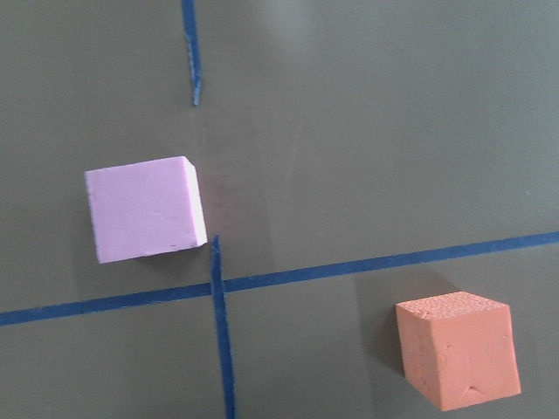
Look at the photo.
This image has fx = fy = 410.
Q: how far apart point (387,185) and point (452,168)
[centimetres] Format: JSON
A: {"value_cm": 5.9}
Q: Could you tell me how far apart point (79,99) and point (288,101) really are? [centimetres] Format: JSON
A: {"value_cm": 16.3}
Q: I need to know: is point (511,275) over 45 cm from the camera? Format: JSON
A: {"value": false}
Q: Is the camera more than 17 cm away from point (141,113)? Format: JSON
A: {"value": true}
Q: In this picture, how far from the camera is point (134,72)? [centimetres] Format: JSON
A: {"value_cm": 31.7}
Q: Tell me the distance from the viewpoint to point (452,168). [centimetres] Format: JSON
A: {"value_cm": 34.0}
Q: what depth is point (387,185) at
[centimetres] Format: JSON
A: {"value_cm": 33.4}
